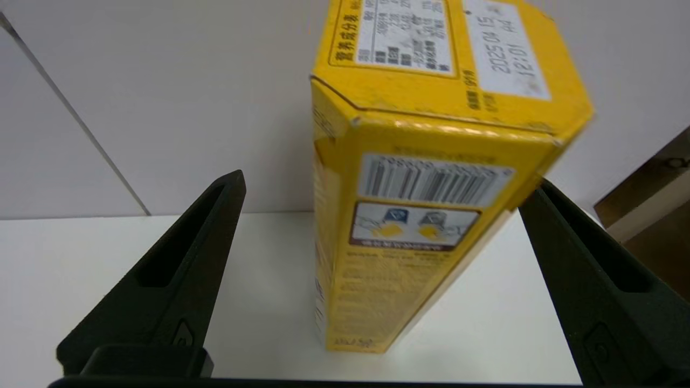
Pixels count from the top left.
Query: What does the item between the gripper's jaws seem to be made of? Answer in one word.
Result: Cardboard
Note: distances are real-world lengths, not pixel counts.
Query: what is distance between the point at (456, 196) and the point at (149, 30)
Result: roughly 16.1 cm
Query: What depth does the camera see the carton located at (432, 112) at?
Result: roughly 6.5 cm
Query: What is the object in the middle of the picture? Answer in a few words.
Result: A tall yellow box
Query: Find the real distance, not the image one, between the point at (250, 197) and the carton located at (432, 112).
Result: roughly 23.5 cm
Query: Please report the distance between the lens and the point at (143, 19).
Result: roughly 15.6 cm
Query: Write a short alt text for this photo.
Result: Yellow box between black gripper jaws
